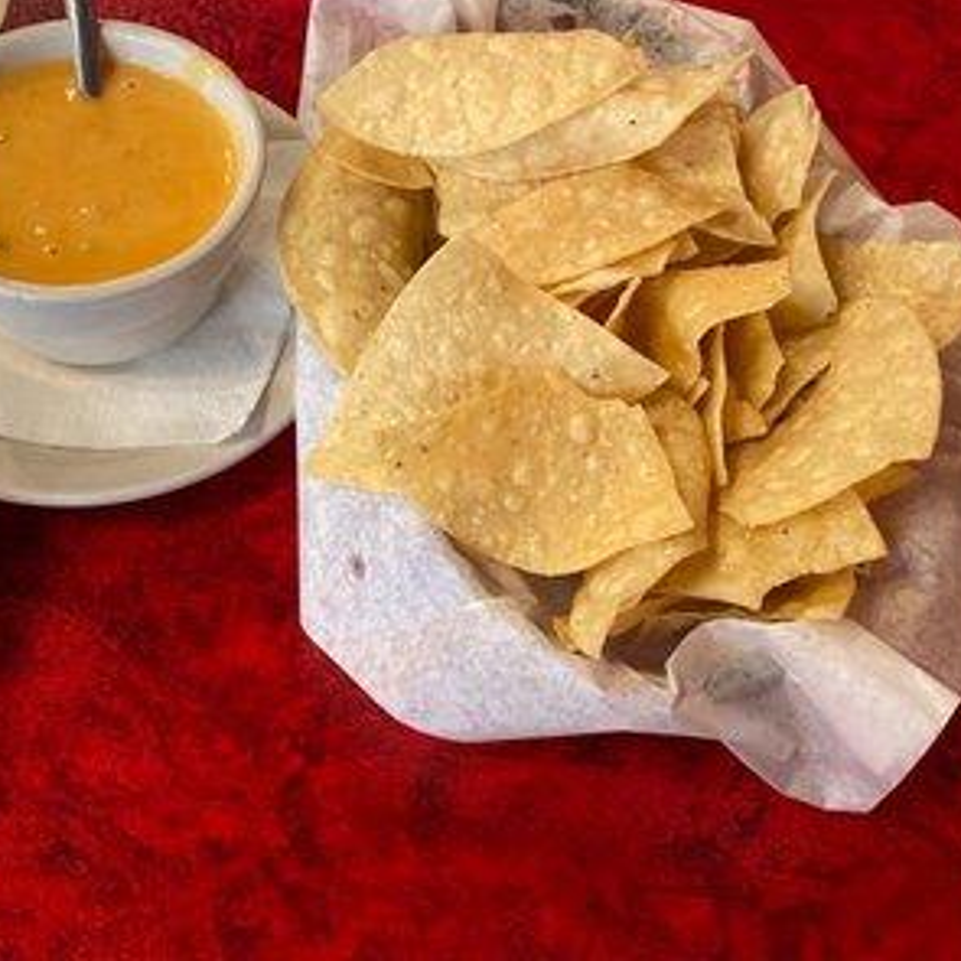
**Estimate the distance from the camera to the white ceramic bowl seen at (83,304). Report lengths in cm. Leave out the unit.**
69.9

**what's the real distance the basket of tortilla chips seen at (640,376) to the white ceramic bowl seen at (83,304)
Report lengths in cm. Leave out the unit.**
15.7

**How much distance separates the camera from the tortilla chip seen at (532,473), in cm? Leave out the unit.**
66.9

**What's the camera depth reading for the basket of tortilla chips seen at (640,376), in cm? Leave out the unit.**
67.8

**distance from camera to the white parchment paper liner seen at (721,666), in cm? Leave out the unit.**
64.7

